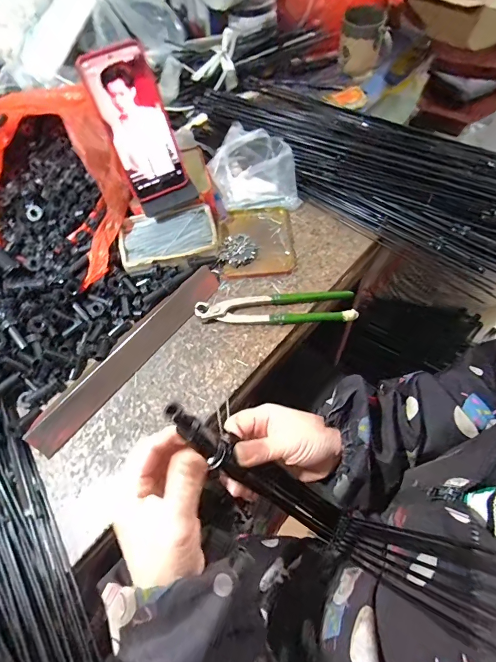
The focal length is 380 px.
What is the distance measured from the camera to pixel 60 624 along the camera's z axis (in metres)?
0.350

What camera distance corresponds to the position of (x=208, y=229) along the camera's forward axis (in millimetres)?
539

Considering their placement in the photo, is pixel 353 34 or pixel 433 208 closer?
pixel 433 208

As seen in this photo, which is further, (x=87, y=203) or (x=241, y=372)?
(x=87, y=203)

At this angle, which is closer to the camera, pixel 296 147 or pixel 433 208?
pixel 433 208

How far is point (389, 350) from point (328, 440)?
14.79 inches

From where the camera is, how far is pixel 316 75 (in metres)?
0.819

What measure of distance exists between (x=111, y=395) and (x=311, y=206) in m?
0.391

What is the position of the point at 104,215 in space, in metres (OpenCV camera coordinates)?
(-0.195, -0.157, 0.516)

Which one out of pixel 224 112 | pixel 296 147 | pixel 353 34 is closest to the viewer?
pixel 296 147

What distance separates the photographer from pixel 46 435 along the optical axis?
41.9 centimetres

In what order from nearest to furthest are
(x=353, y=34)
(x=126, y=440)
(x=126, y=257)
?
(x=126, y=440) < (x=126, y=257) < (x=353, y=34)

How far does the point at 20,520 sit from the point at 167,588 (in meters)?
0.241

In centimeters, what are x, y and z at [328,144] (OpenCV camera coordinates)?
(12.2, -28.3, 57.8)

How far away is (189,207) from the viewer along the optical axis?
1.786ft

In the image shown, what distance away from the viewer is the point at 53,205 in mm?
514

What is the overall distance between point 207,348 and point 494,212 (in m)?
0.416

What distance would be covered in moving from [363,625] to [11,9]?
0.939m

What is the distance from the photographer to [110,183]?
0.516 meters

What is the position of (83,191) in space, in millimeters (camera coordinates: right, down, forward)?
(-225, -191, 521)

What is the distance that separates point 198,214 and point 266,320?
191 mm

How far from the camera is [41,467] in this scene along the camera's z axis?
0.418m

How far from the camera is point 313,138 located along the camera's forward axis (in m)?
0.587
